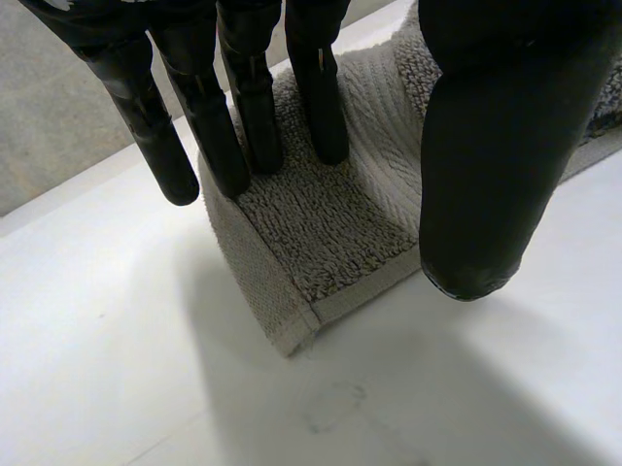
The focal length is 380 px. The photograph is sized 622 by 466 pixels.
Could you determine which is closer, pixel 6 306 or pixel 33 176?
pixel 6 306

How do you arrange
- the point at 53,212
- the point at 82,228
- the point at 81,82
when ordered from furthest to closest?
1. the point at 81,82
2. the point at 53,212
3. the point at 82,228

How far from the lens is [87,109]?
53.2 cm

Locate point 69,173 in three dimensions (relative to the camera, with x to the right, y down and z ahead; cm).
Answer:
(-35.5, -9.2, 55.3)

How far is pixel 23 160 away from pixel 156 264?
1.431ft

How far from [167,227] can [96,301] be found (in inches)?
2.55

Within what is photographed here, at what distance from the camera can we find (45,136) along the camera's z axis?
0.53 meters

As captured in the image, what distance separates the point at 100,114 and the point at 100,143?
1.63 inches

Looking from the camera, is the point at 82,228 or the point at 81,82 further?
the point at 81,82

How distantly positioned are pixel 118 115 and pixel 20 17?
0.480 feet

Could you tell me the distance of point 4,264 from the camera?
12.46 inches

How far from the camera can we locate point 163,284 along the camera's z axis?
0.734 ft

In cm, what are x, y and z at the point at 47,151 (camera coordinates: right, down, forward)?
(-37.3, -11.9, 53.2)

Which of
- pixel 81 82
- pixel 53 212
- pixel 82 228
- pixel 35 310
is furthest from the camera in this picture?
pixel 81 82

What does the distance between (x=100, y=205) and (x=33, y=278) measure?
9.6 cm

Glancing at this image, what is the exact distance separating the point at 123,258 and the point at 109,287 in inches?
0.99

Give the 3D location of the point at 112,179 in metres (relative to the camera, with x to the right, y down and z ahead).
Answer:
(-0.223, -0.064, 0.424)

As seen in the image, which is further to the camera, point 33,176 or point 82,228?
point 33,176

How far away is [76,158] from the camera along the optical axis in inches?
21.65

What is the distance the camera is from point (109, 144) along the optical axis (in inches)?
21.99

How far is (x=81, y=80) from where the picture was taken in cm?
51.6

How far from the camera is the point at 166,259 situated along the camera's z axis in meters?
0.24

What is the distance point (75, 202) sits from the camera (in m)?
0.39
